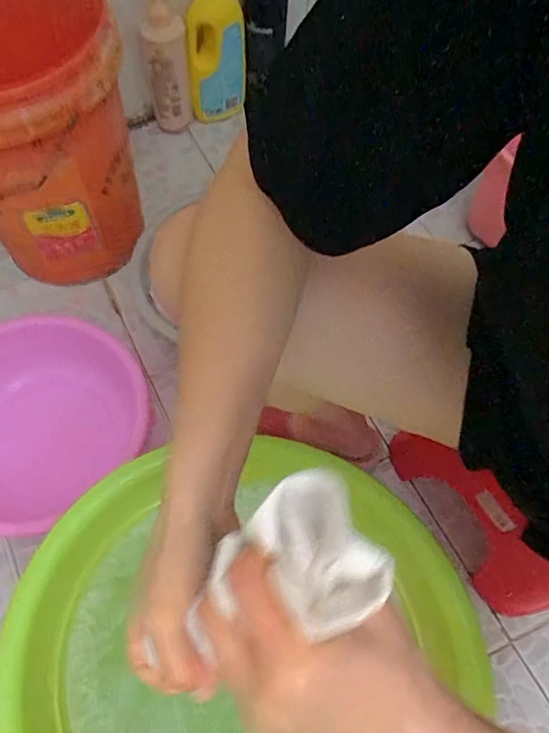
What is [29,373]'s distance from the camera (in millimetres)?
774

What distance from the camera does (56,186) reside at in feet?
2.344

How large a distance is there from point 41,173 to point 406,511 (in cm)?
64.1

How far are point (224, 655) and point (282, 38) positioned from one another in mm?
1229

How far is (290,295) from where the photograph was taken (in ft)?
1.137

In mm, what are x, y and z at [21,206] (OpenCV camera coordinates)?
(-371, -226, 717)

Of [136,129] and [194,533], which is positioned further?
[136,129]

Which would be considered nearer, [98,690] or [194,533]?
[194,533]

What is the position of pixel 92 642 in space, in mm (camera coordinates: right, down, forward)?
(-219, 332, 540)

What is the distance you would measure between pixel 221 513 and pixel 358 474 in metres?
0.312

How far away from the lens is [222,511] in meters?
0.304

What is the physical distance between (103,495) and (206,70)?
0.904 meters

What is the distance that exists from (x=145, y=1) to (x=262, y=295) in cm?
85.3

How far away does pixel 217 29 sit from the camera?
3.371 feet

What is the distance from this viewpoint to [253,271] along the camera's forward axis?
0.319 m

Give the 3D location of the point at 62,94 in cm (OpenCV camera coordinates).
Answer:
(-25.9, -32.0, 61.7)

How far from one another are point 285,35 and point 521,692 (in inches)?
48.63

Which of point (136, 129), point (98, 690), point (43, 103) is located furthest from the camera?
point (136, 129)

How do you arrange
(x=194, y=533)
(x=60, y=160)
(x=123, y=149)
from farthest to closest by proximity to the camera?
(x=123, y=149)
(x=60, y=160)
(x=194, y=533)

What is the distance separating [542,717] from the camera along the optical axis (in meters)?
0.628

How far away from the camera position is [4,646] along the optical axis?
1.501 feet

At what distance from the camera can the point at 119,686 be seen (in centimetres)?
51.1

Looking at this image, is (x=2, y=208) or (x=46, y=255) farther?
(x=46, y=255)
